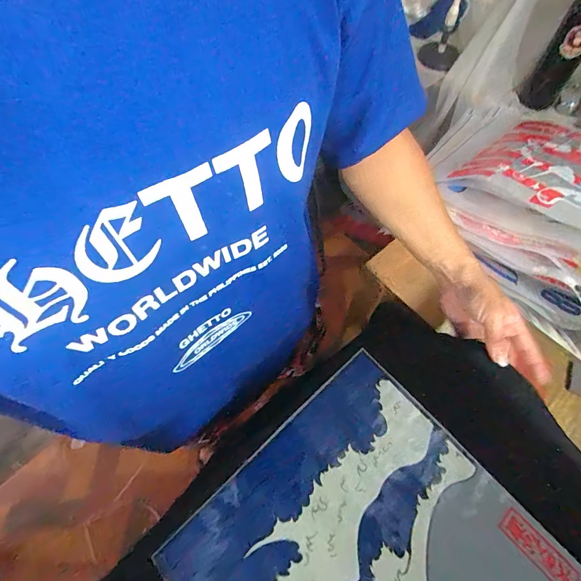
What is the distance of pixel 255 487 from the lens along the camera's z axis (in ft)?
1.26

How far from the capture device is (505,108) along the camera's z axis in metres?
0.81

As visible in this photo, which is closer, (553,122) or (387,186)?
(387,186)

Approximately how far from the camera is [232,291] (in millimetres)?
291

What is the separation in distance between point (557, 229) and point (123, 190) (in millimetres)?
647

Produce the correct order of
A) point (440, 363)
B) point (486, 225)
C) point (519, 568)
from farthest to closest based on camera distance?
1. point (486, 225)
2. point (440, 363)
3. point (519, 568)

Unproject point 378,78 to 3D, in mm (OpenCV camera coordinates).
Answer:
(84, -204, 316)

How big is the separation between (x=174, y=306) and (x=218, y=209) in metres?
0.08

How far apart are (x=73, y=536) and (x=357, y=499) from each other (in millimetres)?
1145

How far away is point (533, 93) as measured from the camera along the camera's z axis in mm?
803

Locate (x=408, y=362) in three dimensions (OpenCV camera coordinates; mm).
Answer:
(209, 123, 611)

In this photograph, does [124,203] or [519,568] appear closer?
[124,203]

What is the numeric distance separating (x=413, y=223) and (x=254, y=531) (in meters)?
0.38

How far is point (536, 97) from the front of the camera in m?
0.80

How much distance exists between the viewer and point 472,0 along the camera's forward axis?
920 mm

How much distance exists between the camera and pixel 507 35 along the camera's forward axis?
0.78 meters

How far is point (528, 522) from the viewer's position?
1.173 feet

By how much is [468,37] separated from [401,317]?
2.658 ft

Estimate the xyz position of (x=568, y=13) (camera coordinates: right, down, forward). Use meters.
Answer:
(0.604, -0.604, 0.682)

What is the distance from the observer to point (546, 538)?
35.2cm

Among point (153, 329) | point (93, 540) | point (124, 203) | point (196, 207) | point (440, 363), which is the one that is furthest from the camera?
point (93, 540)

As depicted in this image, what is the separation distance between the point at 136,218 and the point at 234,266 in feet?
0.29

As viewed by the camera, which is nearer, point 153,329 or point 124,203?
point 124,203
